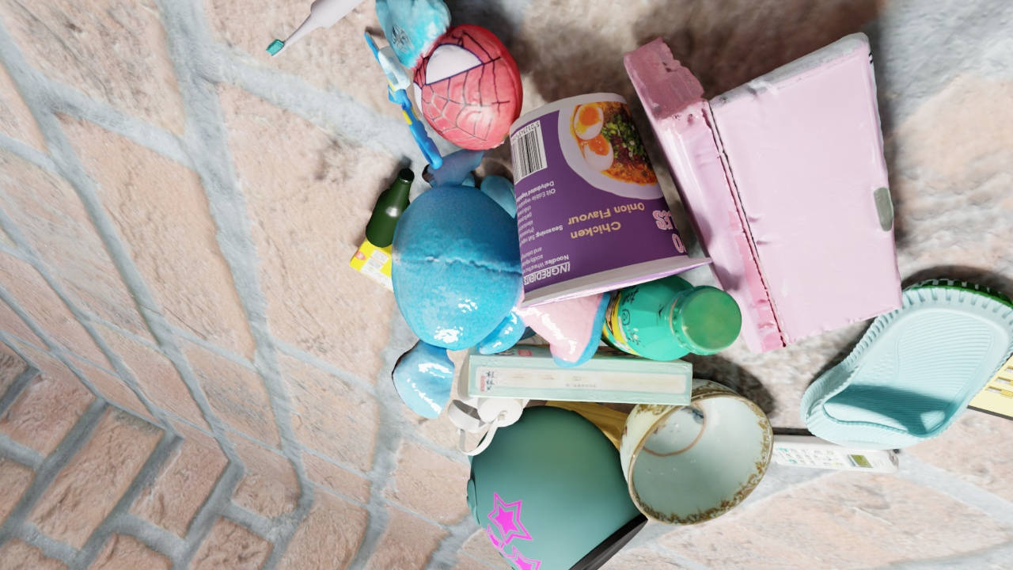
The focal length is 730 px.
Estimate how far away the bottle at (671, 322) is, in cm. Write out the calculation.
Endpoints: (605, 317), (741, 317)
True size ≈ 10.7 cm
Apparent size = 741 - 605 = 136 px
Depth = focal length * true size / apparent size = 730 * 10.7 / 136 = 57.4 cm
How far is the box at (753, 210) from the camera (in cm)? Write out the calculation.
Endpoints: (658, 38), (763, 352)
True size ≈ 21.9 cm
Apparent size = sqrt((763 - 658)^2 + (352 - 38)^2) = 331 px
Depth = focal length * true size / apparent size = 730 * 21.9 / 331 = 48.3 cm
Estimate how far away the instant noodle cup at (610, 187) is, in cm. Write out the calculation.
Endpoints: (569, 97), (615, 290)
True size ≈ 13.3 cm
Apparent size = sqrt((615 - 569)^2 + (290 - 97)^2) = 198 px
Depth = focal length * true size / apparent size = 730 * 13.3 / 198 = 49.0 cm
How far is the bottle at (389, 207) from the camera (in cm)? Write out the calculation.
Endpoints: (408, 167), (373, 245)
True size ≈ 8.3 cm
Apparent size = sqrt((408 - 373)^2 + (245 - 167)^2) = 85 px
Depth = focal length * true size / apparent size = 730 * 8.3 / 85 = 71.3 cm
